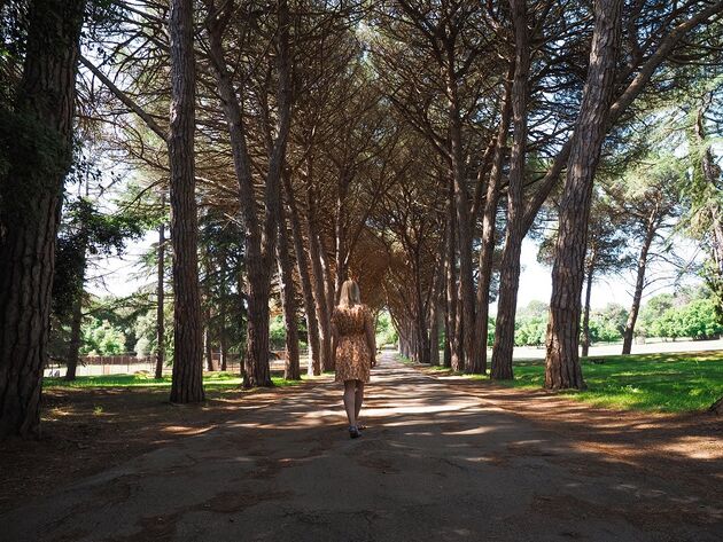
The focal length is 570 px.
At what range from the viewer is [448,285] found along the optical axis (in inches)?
959

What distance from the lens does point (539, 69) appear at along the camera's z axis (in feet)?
54.8

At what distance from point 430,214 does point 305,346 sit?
21.0m

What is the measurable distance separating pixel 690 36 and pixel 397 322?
57247 millimetres

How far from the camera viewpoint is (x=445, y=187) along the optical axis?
84.0ft

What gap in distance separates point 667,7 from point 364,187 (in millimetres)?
17906

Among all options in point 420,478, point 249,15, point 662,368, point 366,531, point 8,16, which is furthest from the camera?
point 662,368

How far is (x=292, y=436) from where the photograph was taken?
252 inches

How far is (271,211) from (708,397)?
37.2 feet

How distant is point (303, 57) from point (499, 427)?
45.2 ft

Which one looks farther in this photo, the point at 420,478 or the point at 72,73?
the point at 72,73

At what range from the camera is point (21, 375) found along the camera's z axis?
19.2ft

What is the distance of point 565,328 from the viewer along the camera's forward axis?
406 inches

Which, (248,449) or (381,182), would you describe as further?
(381,182)

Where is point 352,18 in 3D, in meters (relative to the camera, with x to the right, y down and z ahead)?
(-0.25, -7.29, 16.36)

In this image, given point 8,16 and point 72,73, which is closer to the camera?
point 8,16

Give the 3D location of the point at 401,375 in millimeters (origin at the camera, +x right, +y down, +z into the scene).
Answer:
(1556, 4105, 22266)

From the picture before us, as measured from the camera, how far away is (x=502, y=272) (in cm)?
1515

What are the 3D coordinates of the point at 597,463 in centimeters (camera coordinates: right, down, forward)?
(195, 159, 468)

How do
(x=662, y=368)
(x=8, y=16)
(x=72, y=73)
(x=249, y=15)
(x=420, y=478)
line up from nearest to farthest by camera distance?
(x=420, y=478) < (x=8, y=16) < (x=72, y=73) < (x=249, y=15) < (x=662, y=368)

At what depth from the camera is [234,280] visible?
2850 centimetres

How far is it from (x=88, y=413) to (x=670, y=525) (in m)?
8.30

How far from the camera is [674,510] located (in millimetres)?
3402
